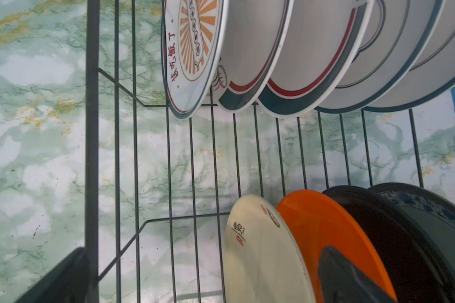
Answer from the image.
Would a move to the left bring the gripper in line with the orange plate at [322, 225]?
No.
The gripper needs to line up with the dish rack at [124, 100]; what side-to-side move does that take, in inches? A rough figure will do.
4 in to the left.
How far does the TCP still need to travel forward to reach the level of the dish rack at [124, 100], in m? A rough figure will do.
0.21 m.
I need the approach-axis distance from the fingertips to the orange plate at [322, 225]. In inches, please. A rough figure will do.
3 in.
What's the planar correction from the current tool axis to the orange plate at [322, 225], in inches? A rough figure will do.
4 in to the right / 3 in down.
